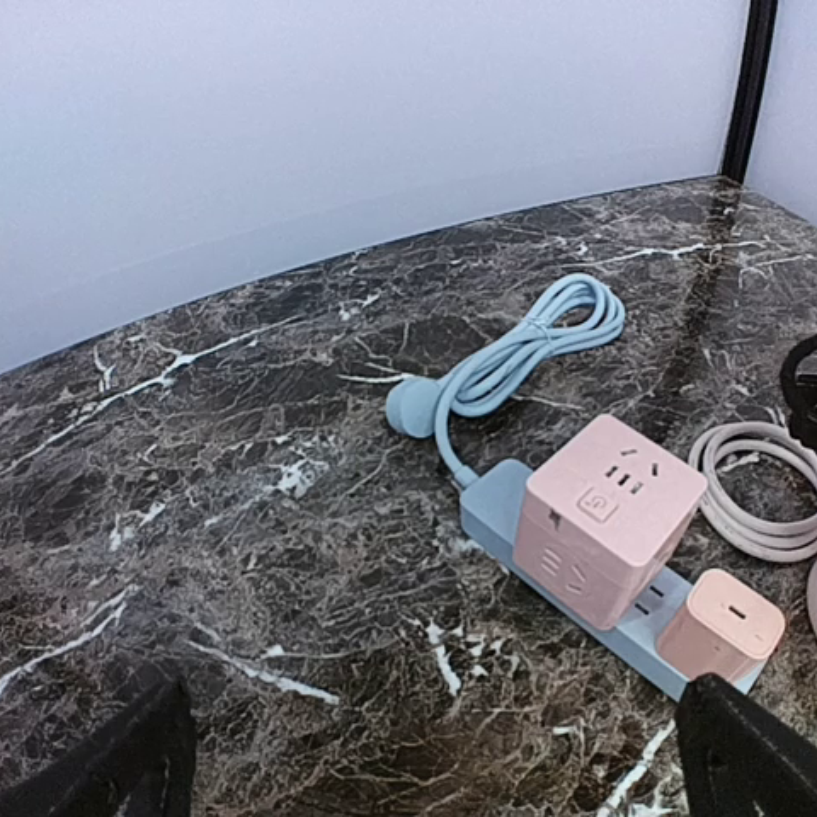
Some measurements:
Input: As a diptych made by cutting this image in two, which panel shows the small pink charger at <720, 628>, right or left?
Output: right
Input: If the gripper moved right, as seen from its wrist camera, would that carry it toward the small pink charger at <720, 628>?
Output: yes
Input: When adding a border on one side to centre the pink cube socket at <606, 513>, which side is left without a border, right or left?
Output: left
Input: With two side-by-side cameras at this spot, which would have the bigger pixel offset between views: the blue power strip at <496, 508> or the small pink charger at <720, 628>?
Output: the small pink charger
